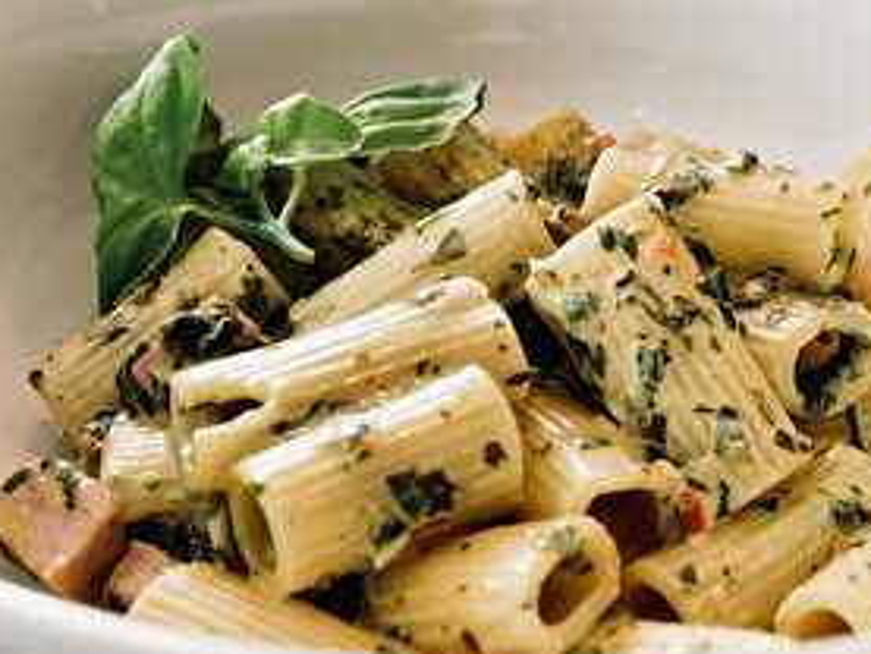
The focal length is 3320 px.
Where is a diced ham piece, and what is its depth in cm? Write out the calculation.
Location: (58, 526)
Opposite edges: (7, 479), (105, 570)
Size in the image = √((105 − 7)² + (570 − 479)²) = 134 px
Real size ≈ 1.7 cm
Distance = focal length × real size / size in the image = 3320 × 1.7 / 134 = 42.1 cm
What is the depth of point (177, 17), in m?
0.51
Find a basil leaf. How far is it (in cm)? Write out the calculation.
Location: (146, 168)
Opposite edges: (111, 306), (183, 36)
Size in the image = √((183 − 111)² + (306 − 36)²) = 279 px
Real size ≈ 3.9 cm
Distance = focal length × real size / size in the image = 3320 × 3.9 / 279 = 46.4 cm
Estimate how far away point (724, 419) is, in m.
0.42
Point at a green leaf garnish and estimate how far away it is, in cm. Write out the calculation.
Location: (240, 171)
Opposite edges: (99, 199), (482, 89)
Size in the image = √((482 − 99)² + (199 − 89)²) = 398 px
Real size ≈ 5.6 cm
Distance = focal length × real size / size in the image = 3320 × 5.6 / 398 = 46.7 cm
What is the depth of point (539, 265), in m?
0.44
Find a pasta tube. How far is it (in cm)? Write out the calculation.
Location: (334, 372)
Opposite edges: (174, 429), (504, 315)
Size in the image = √((504 − 174)² + (429 − 315)²) = 349 px
Real size ≈ 4.4 cm
Distance = focal length × real size / size in the image = 3320 × 4.4 / 349 = 41.9 cm
